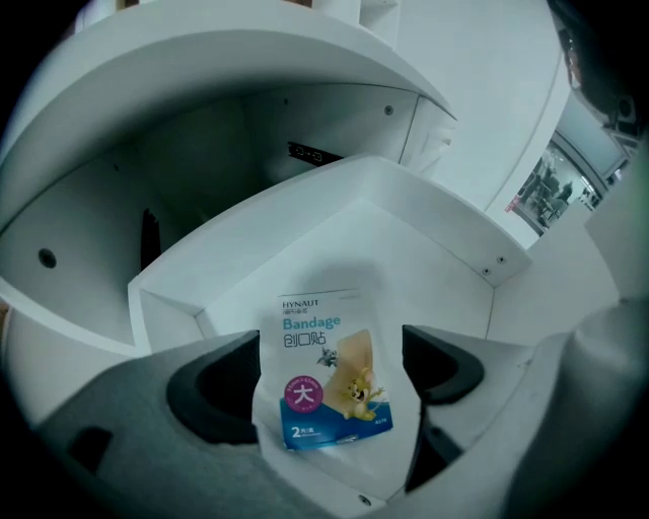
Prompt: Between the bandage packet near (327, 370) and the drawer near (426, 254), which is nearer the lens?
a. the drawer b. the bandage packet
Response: b

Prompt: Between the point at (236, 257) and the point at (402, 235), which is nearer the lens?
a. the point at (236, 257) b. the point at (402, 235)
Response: a

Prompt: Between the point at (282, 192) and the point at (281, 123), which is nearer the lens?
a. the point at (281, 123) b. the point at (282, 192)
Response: b

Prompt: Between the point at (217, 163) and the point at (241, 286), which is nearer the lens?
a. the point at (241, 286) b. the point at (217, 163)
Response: a

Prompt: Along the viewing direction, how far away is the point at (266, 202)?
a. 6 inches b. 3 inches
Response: a

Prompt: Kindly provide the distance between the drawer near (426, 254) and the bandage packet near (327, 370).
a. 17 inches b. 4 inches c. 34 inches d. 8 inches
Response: d

